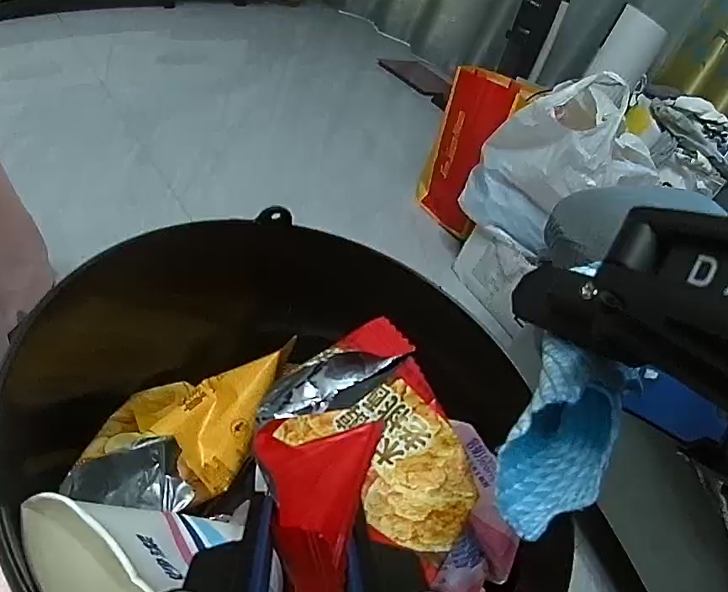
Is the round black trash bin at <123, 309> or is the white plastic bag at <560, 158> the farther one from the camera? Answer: the white plastic bag
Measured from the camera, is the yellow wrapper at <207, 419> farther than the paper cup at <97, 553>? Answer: yes
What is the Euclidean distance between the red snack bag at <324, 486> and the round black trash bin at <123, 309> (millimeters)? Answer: 126 mm
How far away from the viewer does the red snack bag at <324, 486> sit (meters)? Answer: 0.113 m
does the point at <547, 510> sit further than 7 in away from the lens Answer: no
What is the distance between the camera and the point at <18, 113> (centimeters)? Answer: 90.6 cm
